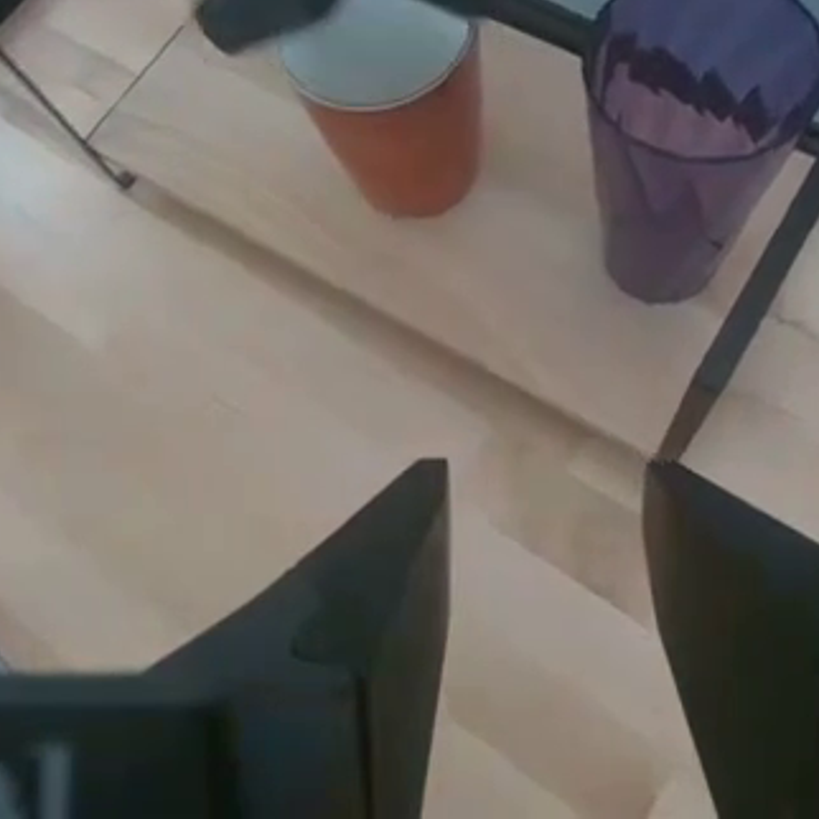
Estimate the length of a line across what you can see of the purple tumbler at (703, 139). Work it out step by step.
Real size ≈ 8.6 cm
Opposite edges: (583, 63), (770, 181)
Size in the image = sqrt((770 - 583)^2 + (181 - 63)^2) = 221 px
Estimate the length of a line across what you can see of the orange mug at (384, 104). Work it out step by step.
Real size ≈ 8.2 cm
Opposite edges: (329, 144), (476, 38)
Size in the image = sqrt((476 - 329)^2 + (144 - 38)^2) = 181 px
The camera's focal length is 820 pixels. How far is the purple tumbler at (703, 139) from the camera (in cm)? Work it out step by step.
Depth = focal length * real size / size in the image = 820 * 8.6 / 221 = 31.9 cm
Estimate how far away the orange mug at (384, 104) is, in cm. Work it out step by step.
Depth = focal length * real size / size in the image = 820 * 8.2 / 181 = 37.1 cm
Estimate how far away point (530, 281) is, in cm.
45.2
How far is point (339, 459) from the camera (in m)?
0.473
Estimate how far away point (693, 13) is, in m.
0.333
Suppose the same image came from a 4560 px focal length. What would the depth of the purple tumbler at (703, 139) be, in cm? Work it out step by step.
Depth = focal length * real size / size in the image = 4560 * 8.6 / 221 = 177.4 cm
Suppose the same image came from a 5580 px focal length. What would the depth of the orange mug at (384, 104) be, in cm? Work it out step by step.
Depth = focal length * real size / size in the image = 5580 * 8.2 / 181 = 252.8 cm
